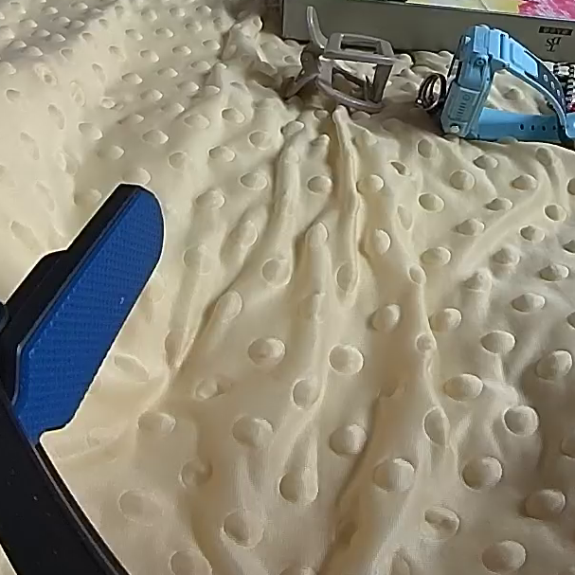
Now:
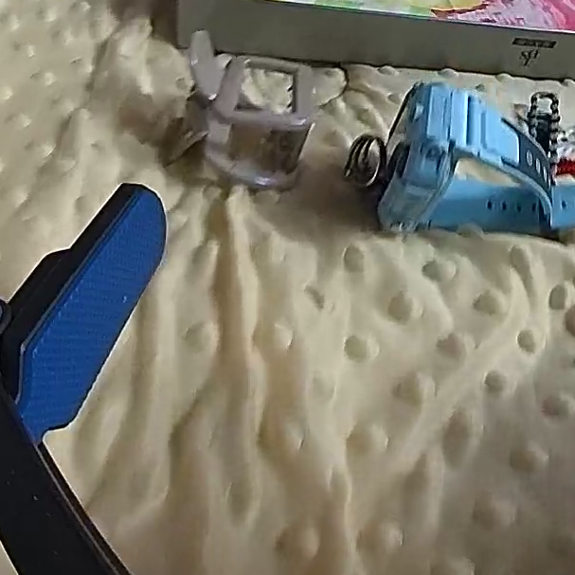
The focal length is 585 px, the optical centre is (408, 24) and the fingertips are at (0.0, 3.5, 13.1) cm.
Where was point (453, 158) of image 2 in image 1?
[491, 68]
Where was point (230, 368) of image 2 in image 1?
[340, 199]
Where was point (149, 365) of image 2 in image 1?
[280, 198]
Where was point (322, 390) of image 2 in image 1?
[404, 219]
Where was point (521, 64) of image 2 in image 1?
[547, 51]
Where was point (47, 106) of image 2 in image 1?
[189, 66]
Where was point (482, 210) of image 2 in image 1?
[516, 129]
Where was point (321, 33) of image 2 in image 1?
[395, 23]
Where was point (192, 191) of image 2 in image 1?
[306, 112]
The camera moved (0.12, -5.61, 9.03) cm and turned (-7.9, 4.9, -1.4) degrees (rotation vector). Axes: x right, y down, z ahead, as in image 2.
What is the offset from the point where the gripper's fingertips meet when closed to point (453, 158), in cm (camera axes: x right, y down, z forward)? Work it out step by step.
In image 1: (491, 68)
Lens distortion: small
Without the rotation = (491, 68) rotated by (7.9, -4.9, 1.4) degrees = (440, -11)
Shift in y = -11 - 158 = -169 px
Pixels from centre = -11 - 24 = -35 px
Depth = (focal length * move down - pixels from centre * move ahead) / shift = (585 * (-5.61) - (-35) * 9.03) / (-169) = (-3281.85 - (-316.05)) / (-169) = -2965.8 / (-169) = 17.5 cm
Right of the camera = (x - centre x) * depth / focal length = (453 - 408) * 17.5 / 585 = 1.3 cm
Down from the camera = (y - centre y) * depth / focal length = (158 - 24) * 17.5 / 585 = 4.0 cm
Offset = (right, down, depth) - fingertips = (1.3, 4.0, 17.5) - (0.0, 3.5, 13.1) = (1.3, 0.5, 4.4) cm
Between the fingers? no
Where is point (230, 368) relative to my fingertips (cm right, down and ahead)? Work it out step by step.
In image 1: (340, 199)
Lens distortion: too large to triangulate
Depth by eye ≈ 13.4 cm
Right of the camera ≈ -4.8 cm
Down from the camera ≈ 9.3 cm
Offset = (right, down, depth) - fingertips = (-4.8, 9.3, 13.4) - (0.0, 3.5, 13.1) = (-4.8, 5.8, 0.3) cm
Between the fingers? no
